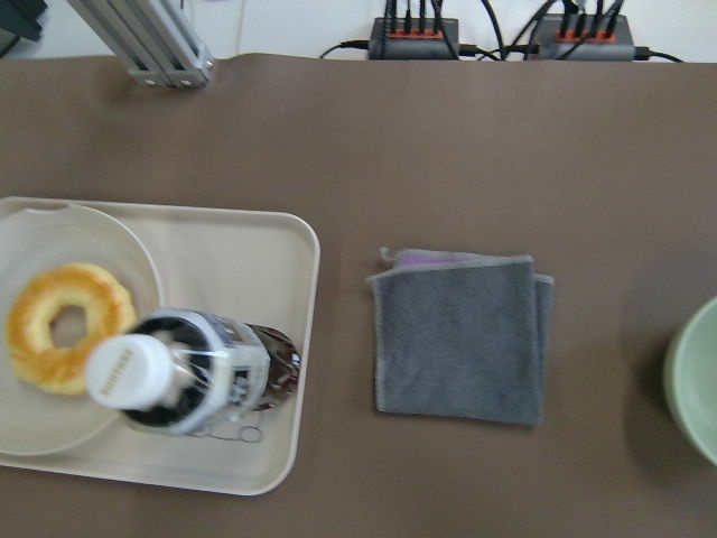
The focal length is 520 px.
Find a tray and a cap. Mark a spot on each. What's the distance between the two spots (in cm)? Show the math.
Tray: pixel (242, 266), depth ~ 42.9 cm
Cap: pixel (130, 367), depth ~ 21.6 cm
Offset across the image ~ 4.3 cm
Depth offset = 42.9 - 21.6 = 21.3 cm
Straight-line distance = sqrt(offset across the image**2 + depth offset**2) = sqrt(4.3**2 + 21.3**2) = 21.7 cm
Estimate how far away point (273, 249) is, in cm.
43.0
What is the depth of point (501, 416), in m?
0.38
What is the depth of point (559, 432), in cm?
38.4
